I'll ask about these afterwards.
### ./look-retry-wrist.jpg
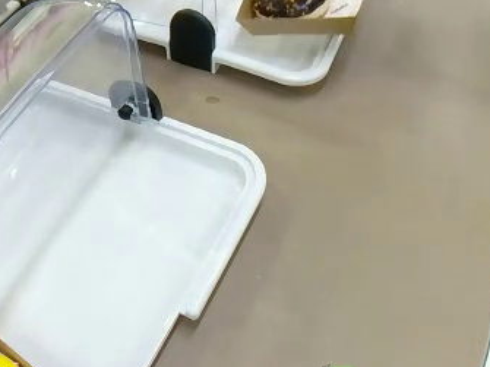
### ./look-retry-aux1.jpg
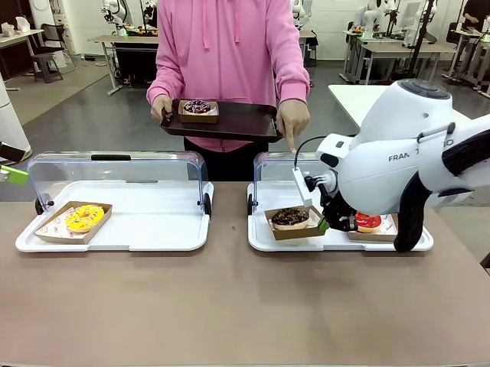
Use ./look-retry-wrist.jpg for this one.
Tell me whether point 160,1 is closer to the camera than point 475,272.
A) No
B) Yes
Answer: A)
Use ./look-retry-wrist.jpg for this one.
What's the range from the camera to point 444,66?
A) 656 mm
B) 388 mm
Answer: A)
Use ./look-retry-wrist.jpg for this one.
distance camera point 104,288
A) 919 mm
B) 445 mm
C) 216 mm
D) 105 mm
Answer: B)
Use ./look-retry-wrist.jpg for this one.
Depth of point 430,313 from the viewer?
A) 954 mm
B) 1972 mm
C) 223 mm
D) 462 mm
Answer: D)
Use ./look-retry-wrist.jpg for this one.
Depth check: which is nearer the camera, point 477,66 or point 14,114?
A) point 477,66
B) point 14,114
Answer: B)
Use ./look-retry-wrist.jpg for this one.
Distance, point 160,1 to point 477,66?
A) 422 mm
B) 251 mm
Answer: A)
